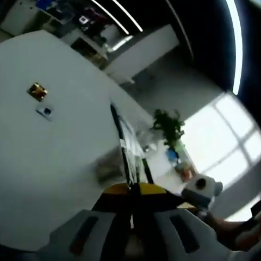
Query: Next, the distance between the gold sticker at (x=36, y=91) and the point at (x=171, y=44). [cm]
Result: 335 centimeters
Query: Next, the distance between the small blue label at (x=47, y=112) and the plant at (x=168, y=127). [cm]
Result: 93 centimeters
Query: Next, the distance between the point at (x=158, y=87) and the point at (x=154, y=109). [cm]
Result: 72 centimeters
Query: Next, the distance between the point at (x=50, y=130) and the point at (x=204, y=149). [cm]
Result: 256 centimeters
Query: Next, the distance between the point at (x=165, y=65) and the point at (x=190, y=168). [cm]
Result: 326 centimeters
Query: please estimate depth for the point at (x=165, y=65)
[cm]
Result: 322 centimeters
Query: What depth does the camera see the small blue label at (x=47, y=112) at? [cm]
Result: 27 centimeters
Query: Could you estimate how far the gold sticker at (x=36, y=91) is from the camera? [cm]
Result: 26 centimeters
